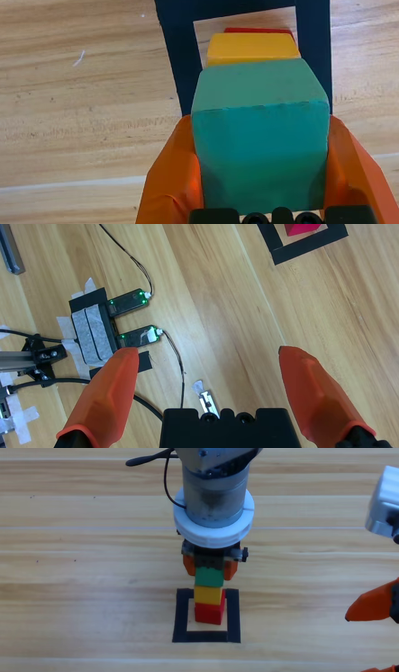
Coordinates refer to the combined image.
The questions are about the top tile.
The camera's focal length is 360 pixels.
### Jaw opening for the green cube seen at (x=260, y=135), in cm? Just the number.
4.1

